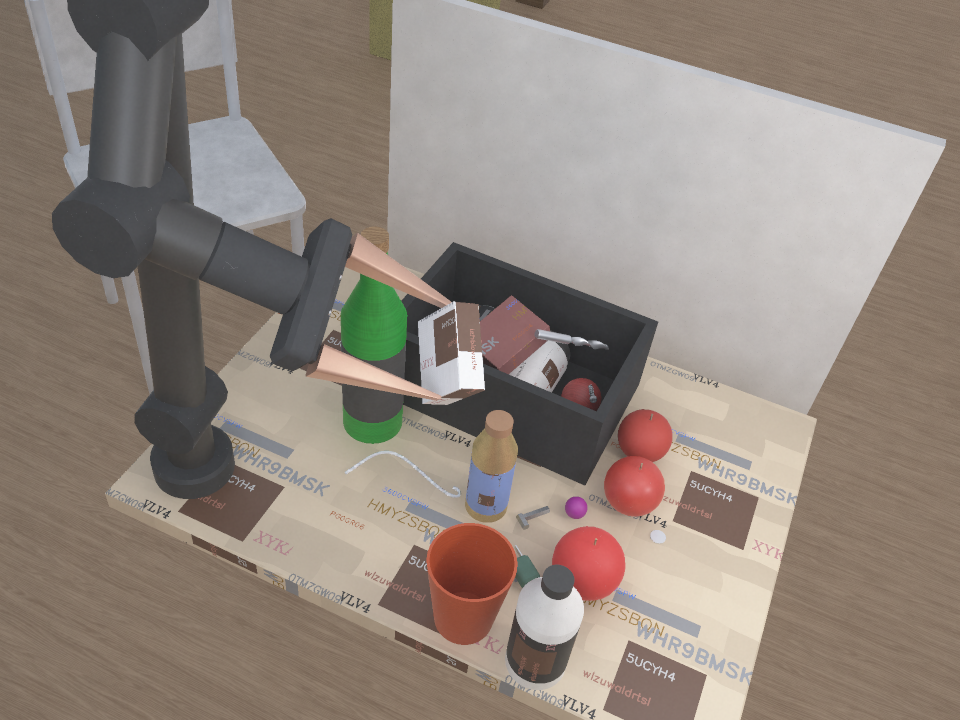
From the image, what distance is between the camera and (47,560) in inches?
75.13

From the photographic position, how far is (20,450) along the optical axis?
2.094m

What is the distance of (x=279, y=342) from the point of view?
30.39 inches

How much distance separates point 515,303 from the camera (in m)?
1.192

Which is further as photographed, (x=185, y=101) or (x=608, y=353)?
(x=608, y=353)

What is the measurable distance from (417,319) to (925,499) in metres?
1.573

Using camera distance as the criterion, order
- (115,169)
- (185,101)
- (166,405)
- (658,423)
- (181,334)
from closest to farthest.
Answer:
(115,169) → (185,101) → (181,334) → (166,405) → (658,423)

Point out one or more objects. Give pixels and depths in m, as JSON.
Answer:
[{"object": "bottle", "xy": [544, 629], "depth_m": 0.881}]

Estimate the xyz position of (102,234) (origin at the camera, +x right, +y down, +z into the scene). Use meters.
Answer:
(-0.282, -0.094, 0.695)

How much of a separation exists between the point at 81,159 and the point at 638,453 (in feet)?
5.132

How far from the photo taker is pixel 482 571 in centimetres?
100.3

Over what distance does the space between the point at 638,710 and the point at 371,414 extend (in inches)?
17.77

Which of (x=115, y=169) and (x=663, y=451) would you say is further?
(x=663, y=451)

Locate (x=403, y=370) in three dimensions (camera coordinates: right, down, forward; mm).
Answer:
(-92, 13, 1116)

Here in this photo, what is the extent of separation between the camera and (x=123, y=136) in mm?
690

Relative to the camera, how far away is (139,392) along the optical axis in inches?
88.33

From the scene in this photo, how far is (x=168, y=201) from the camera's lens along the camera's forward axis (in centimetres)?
72.5

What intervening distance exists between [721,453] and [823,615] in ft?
3.188
